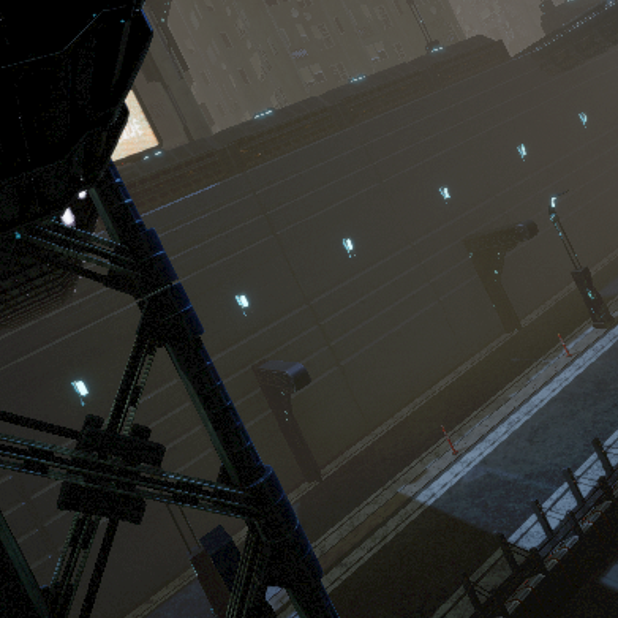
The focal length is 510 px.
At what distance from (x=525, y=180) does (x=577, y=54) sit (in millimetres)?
7038

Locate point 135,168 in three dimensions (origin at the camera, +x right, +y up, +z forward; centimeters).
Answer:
(-687, 556, 1882)

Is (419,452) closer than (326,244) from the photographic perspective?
Yes

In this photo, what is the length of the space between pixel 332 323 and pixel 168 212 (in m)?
8.06

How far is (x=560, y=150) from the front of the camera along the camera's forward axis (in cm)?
2863

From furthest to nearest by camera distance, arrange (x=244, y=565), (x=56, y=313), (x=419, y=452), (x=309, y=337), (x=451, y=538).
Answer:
(x=309, y=337) > (x=419, y=452) > (x=56, y=313) > (x=451, y=538) > (x=244, y=565)

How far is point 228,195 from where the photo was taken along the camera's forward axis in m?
19.6

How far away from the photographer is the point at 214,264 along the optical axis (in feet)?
63.0

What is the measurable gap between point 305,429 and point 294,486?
2150 millimetres

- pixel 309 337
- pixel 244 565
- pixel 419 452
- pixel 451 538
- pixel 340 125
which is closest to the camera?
pixel 244 565

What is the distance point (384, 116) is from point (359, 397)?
42.0 feet

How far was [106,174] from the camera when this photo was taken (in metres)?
5.19

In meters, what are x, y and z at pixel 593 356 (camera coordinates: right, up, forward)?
(10.19, -1.56, 19.82)

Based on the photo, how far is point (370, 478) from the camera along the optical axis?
18.7 m

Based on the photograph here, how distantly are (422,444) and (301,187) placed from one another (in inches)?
433

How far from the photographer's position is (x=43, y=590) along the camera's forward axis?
18.3 feet

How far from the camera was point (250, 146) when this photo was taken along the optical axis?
67.8 ft

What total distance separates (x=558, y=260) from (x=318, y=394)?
617 inches

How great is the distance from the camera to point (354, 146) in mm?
22647

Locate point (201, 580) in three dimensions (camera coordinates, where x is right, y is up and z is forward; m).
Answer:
(-2.86, -6.93, 13.75)

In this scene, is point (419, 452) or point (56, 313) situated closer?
point (56, 313)

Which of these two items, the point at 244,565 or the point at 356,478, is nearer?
the point at 244,565

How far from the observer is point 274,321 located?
20570mm
